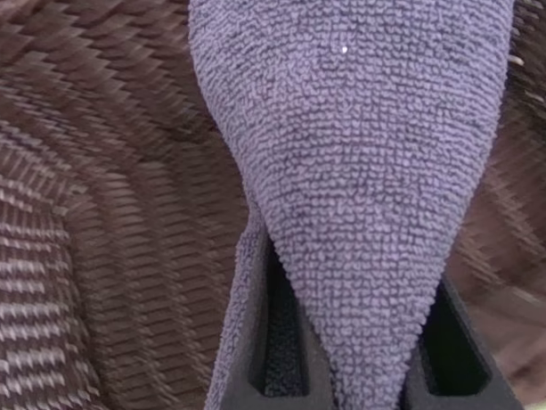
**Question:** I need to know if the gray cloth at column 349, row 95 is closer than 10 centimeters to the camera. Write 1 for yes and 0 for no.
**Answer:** 1

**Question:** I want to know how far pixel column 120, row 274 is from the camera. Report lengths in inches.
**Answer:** 11.1 inches.

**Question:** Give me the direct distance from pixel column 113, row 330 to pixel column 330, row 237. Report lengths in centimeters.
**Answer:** My estimate is 21.4 centimeters.

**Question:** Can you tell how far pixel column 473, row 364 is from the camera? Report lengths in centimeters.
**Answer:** Its depth is about 8.2 centimeters.

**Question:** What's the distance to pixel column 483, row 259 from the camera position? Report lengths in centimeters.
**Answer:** Pixel column 483, row 259 sits about 24.2 centimeters away.

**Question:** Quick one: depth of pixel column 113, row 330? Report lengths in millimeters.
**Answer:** The depth is 273 millimeters.

